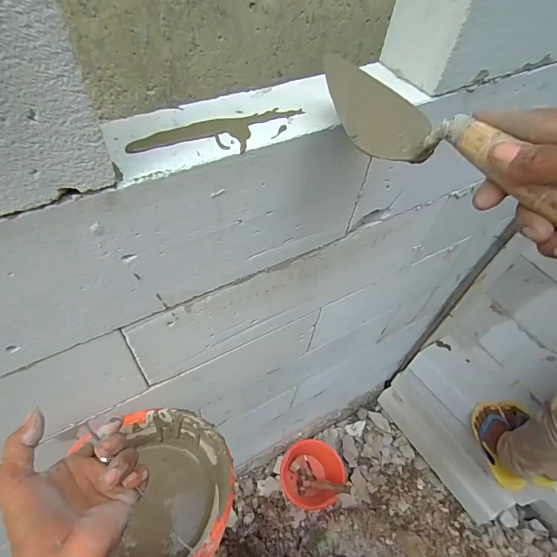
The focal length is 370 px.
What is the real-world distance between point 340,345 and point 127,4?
83.0cm

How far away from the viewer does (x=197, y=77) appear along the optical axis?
0.591 meters

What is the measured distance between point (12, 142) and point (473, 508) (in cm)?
181.3

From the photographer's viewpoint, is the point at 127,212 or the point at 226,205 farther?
the point at 226,205

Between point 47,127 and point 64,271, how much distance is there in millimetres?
140

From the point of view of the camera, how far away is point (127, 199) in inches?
13.12

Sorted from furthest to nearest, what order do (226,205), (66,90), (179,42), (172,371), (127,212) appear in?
1. (172,371)
2. (179,42)
3. (226,205)
4. (127,212)
5. (66,90)

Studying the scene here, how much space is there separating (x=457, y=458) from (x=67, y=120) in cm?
173.9

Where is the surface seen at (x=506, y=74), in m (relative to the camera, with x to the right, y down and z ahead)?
(0.292, -0.259, 0.511)

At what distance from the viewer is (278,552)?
1319 millimetres

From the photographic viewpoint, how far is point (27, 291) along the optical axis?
343mm

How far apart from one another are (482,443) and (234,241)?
1238mm

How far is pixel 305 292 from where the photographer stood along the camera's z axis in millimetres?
649

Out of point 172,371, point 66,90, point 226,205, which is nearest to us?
point 66,90

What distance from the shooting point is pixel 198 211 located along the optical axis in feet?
1.269

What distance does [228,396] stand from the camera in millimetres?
856

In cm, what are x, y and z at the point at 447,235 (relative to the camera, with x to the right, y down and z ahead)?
(36.2, -8.9, 81.7)

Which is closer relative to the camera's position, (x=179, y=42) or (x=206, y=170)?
(x=206, y=170)

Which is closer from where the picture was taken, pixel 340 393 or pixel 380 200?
pixel 380 200

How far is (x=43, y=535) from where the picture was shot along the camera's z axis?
0.260 meters

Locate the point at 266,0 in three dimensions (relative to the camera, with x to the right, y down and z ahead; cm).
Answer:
(-1.8, -39.3, 56.4)

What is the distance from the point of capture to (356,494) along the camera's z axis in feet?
4.947

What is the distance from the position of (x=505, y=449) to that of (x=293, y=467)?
30.68 inches
